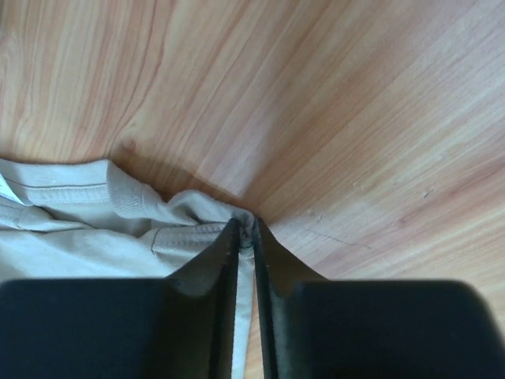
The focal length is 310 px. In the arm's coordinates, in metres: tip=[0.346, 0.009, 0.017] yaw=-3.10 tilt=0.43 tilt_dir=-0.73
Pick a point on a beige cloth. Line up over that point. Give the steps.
Beige cloth: at (87, 221)
Spot straight below the gripper: (249, 225)
Offset right in the image ≈ -0.102 m
Offset up in the image ≈ -0.019 m
Image right, in the arm's axes = (cos(yaw), sin(yaw)) = (cos(-3.10), sin(-3.10)) = (-0.999, -0.042)
Image up, in the arm's axes = (-sin(yaw), cos(yaw)) = (0.042, -0.999)
Move = offset right × image right + offset up × image up = -0.102 × (-0.999, -0.042) + (-0.019) × (0.042, -0.999) = (0.101, 0.023) m
Target = tip + move = (0.346, 0.009) + (0.101, 0.023) = (0.447, 0.032) m
Length of the move = √(0.101² + 0.023²) = 0.104 m
Already lined up (within 0.02 m)? 0.104 ≥ 0.02, so no
